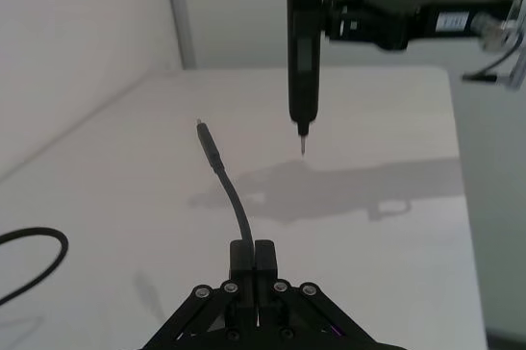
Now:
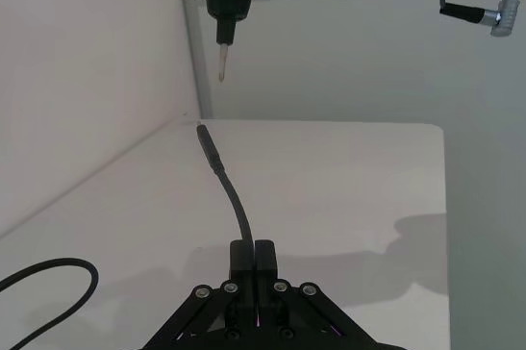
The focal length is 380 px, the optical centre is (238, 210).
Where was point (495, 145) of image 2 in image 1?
[494, 89]
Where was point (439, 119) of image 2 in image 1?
[437, 63]
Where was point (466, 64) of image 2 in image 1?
hidden
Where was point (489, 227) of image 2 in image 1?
[483, 176]
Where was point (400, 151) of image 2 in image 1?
[402, 93]
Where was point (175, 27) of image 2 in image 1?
out of view
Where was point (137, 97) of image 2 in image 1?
[112, 43]
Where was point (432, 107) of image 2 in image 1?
[429, 49]
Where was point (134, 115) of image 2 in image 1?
[110, 64]
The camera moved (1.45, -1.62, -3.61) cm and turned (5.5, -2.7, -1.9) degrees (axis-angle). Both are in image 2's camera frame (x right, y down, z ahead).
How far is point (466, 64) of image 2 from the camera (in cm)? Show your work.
In image 1: hidden, so can't triangulate
Depth by eye ≈ 67.3 cm
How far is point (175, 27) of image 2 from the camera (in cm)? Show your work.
In image 1: out of view, so can't triangulate
Depth by eye ≈ 79.9 cm
